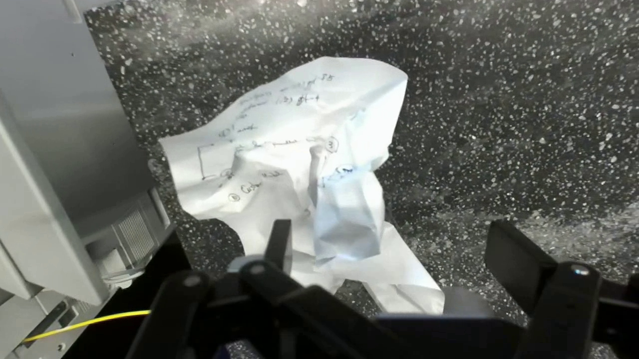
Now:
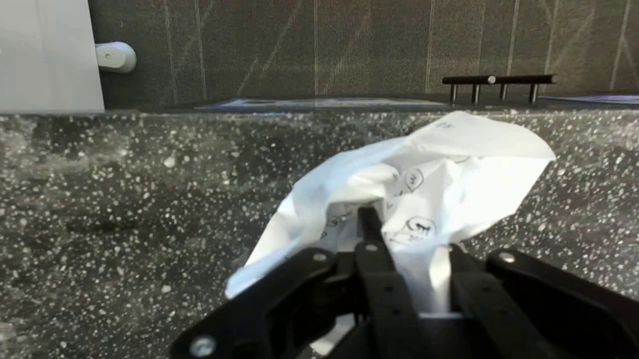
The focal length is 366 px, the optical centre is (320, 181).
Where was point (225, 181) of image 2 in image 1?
[353, 9]
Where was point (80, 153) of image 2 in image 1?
[226, 10]
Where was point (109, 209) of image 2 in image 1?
[257, 60]
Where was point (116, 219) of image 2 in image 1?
[264, 67]
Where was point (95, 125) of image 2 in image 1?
out of view
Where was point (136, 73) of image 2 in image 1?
hidden
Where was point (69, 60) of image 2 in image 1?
hidden
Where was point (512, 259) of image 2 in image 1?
on the gripper
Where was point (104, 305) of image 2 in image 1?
hidden
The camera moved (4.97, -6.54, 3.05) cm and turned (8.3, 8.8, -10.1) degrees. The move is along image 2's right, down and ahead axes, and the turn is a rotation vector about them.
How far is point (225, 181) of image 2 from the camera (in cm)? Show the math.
Match in image 1: (353, 9)
Lens distortion: small
Without the rotation = (353, 9) rotated by (-8.3, -8.8, 10.1) degrees = (320, 74)
Parallax in y = 74 - 181 = -107 px
Pixels from centre = 74 - 181 = -107 px
Depth = (focal length · move down - pixels from centre · move ahead) / parallax = (366 · (-6.54) - (-107) · 3.05) / (-107) = (-2393.64 - (-326.35)) / (-107) = -2067.29 / (-107) = 19.3 cm
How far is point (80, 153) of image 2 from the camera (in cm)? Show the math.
Match in image 1: (226, 10)
Lens distortion: small
Without the rotation = (226, 10) rotated by (-8.3, -8.8, 10.1) degrees = (198, 47)
Parallax in x = 198 - 80 = 118 px
Pixels from centre = 198 - 320 = -122 px
Depth = (focal length · move right - pixels from centre · move ahead) / parallax = (366 · 4.97 - (-122) · 3.05) / 118 = (1819.02 - (-372.1)) / 118 = 2191.12 / 118 = 18.6 cm
